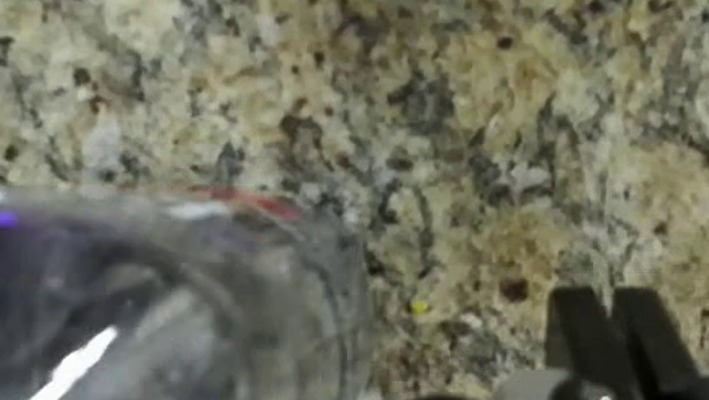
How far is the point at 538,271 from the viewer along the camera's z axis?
232mm

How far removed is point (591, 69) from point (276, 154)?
0.251ft

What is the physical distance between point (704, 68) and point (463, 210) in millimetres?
66

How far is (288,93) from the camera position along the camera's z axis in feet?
0.770

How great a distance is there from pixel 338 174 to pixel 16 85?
0.253ft

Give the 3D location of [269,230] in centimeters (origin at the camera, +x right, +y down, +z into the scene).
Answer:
(-1.9, 0.7, 22.6)

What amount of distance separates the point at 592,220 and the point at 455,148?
0.121 feet

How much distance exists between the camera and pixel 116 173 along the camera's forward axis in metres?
0.238

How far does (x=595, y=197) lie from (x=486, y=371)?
4.9 centimetres

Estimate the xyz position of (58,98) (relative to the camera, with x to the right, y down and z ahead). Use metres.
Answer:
(-0.068, -0.023, 0.239)

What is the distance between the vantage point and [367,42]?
0.233 m

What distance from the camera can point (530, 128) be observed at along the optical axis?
23.1cm

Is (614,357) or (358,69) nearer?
(614,357)

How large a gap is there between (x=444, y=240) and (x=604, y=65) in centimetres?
5.6

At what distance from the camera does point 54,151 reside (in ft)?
0.785

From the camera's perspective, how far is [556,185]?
231 millimetres

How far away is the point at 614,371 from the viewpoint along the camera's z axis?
0.441 ft

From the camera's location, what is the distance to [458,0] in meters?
0.232

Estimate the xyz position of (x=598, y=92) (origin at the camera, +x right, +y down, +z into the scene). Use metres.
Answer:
(0.057, -0.025, 0.230)
